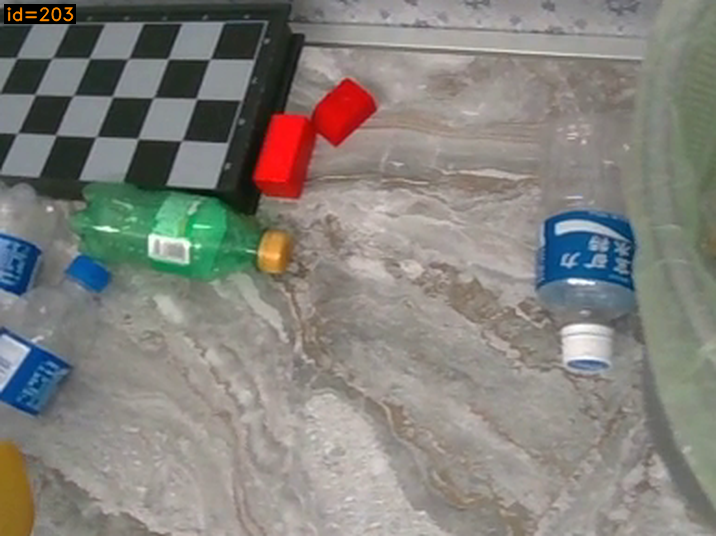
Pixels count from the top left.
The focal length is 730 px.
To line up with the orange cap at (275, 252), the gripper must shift left.
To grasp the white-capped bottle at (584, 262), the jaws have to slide right.
